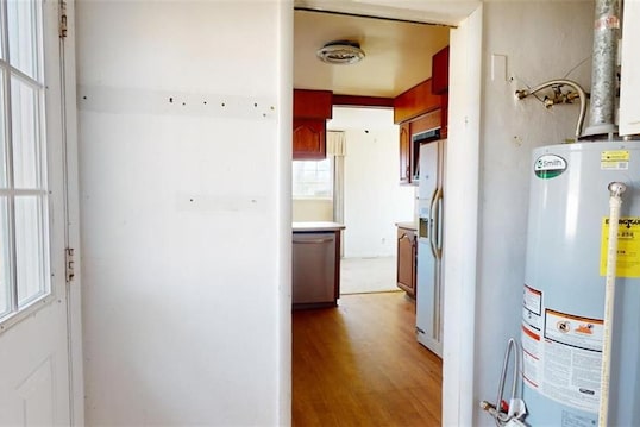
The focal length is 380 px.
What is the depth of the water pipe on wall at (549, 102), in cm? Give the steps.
Edges: (515, 90), (581, 136)
Physical span ≈ 35.2 cm
Span in the image = √((581 - 515)² + (136 - 90)²) = 80 px
Distance from the camera = focal length × physical span / span in the image = 380 × 35.2 / 80 = 167.2 cm
